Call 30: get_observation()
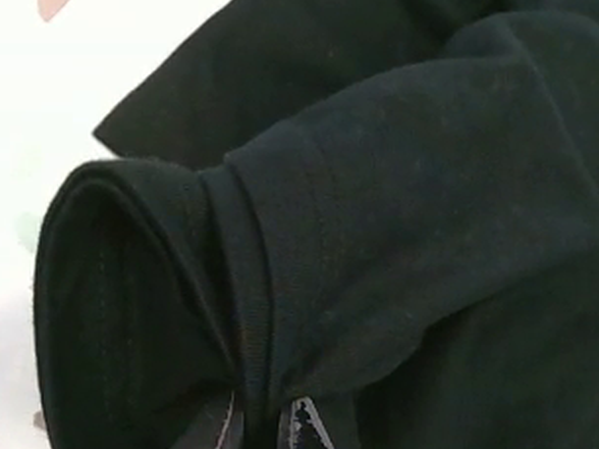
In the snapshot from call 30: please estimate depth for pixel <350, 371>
16.6 cm.

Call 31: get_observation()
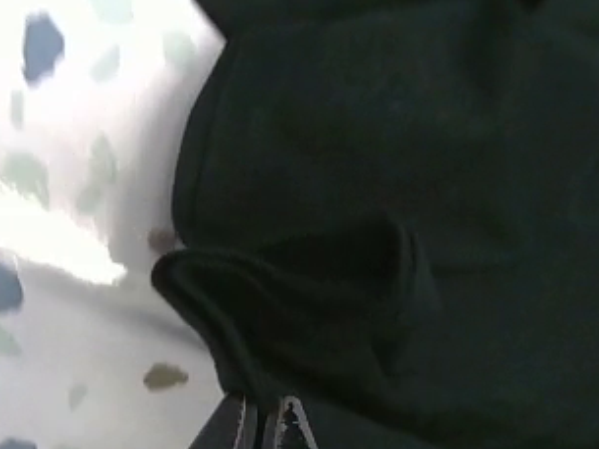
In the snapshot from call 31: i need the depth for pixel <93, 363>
23.7 cm.

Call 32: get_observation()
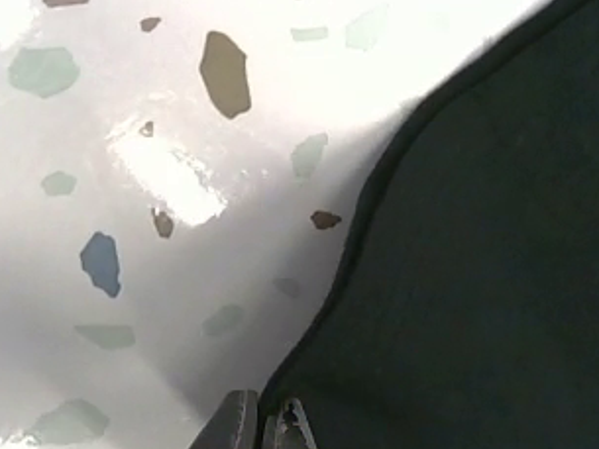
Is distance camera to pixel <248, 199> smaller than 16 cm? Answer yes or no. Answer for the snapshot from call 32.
No.

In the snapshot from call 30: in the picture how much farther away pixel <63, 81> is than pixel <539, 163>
5.9 cm.

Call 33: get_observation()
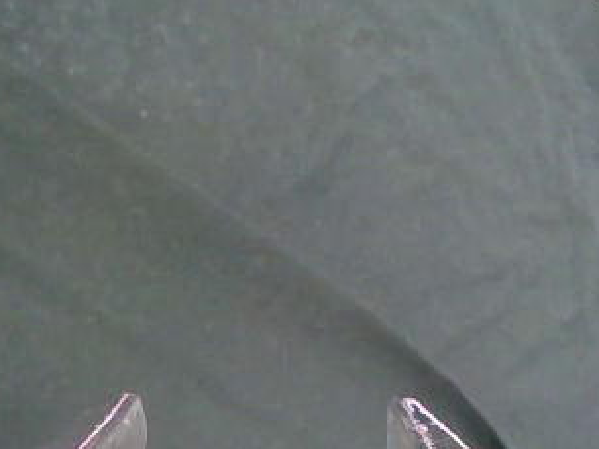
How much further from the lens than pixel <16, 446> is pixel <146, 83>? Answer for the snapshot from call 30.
3.9 cm.

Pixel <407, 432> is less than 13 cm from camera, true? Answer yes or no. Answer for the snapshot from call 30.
No.

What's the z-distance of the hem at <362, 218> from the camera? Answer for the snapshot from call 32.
21.4 cm.

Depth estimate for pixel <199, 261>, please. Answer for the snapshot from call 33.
28.9 cm.

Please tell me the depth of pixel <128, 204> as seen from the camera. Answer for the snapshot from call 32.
18.7 cm.

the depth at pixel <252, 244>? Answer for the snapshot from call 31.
26.0 cm.

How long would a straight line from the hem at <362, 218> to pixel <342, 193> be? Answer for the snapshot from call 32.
1.0 cm.

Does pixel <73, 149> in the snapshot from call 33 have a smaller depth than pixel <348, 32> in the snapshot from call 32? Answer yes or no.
No.

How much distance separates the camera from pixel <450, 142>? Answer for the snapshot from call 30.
20.3 cm.

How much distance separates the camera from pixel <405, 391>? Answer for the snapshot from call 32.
23.0 cm.

